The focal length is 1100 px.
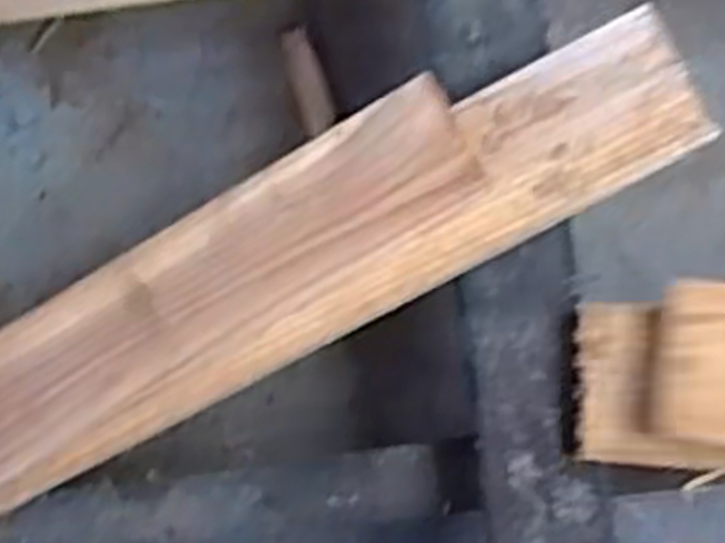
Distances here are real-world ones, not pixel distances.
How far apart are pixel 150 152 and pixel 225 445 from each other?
7.64 inches

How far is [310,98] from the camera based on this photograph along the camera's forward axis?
2.283 feet

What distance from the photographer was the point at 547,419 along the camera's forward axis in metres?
0.52

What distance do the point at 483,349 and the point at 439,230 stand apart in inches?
2.39

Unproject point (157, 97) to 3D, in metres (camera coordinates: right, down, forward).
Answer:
(-0.130, -0.109, 0.703)

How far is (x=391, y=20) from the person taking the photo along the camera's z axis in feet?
2.24

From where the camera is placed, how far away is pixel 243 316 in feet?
1.70

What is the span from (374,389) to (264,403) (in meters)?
0.07

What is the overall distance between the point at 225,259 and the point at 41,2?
0.17 m

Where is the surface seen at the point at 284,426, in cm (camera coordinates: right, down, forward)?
(-4.7, 9.4, 65.1)

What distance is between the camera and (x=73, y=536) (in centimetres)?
58.1

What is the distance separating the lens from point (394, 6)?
682 mm

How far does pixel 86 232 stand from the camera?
2.284ft

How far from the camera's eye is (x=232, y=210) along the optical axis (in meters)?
0.53

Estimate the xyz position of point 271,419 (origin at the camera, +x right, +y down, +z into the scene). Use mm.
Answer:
(-55, 90, 652)

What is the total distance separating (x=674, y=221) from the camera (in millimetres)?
649
